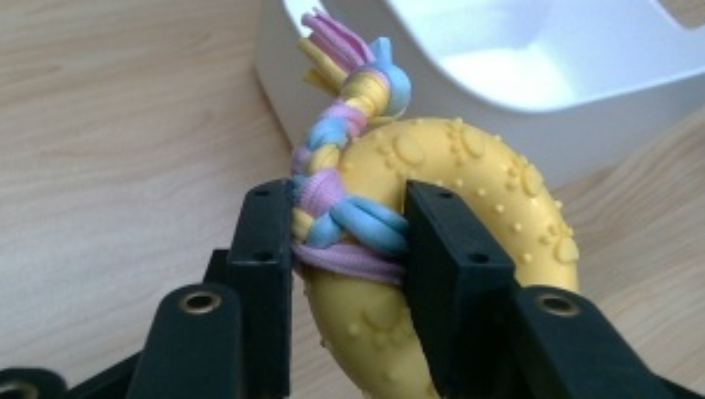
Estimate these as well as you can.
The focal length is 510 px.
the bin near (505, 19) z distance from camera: 426 mm
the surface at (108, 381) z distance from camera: 62 mm
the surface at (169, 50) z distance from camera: 322 mm
